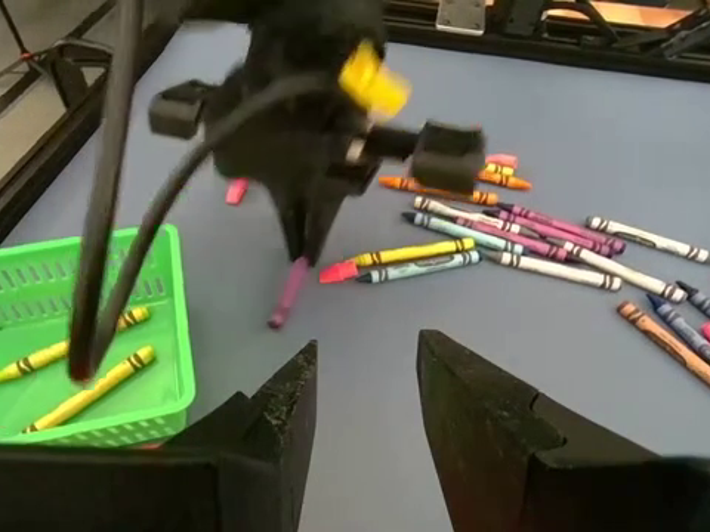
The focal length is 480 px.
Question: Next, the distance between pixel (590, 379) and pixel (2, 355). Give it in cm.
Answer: 34.3 cm

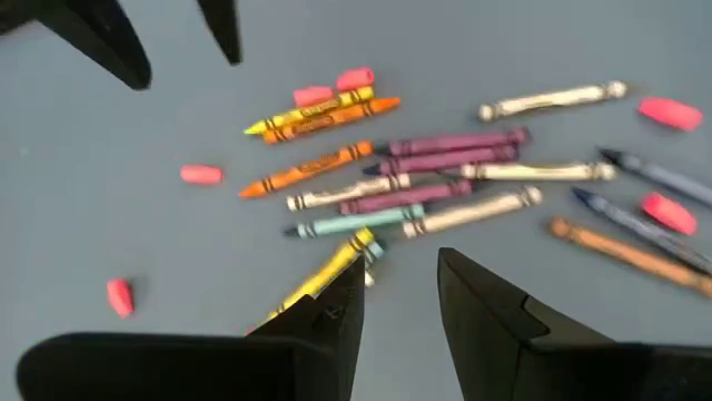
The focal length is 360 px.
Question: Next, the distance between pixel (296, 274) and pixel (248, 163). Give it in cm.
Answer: 8.3 cm

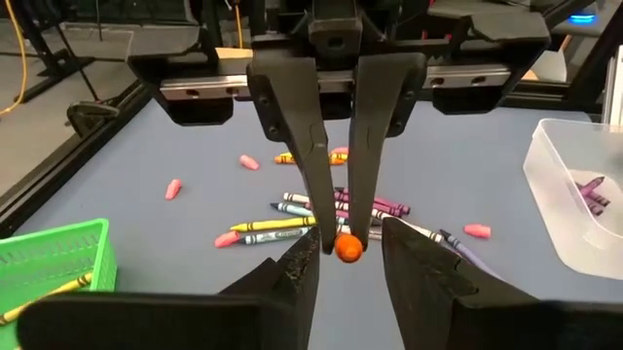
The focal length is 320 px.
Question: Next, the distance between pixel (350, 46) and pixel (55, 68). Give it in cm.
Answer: 321.0 cm

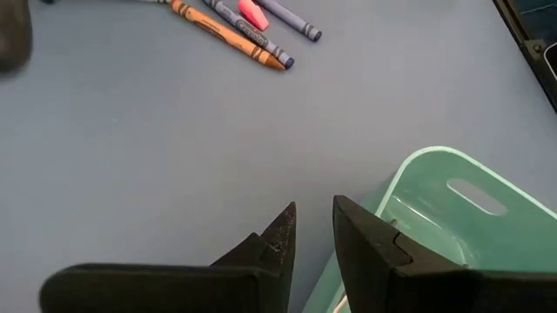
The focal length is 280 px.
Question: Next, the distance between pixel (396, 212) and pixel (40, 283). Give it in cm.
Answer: 20.2 cm

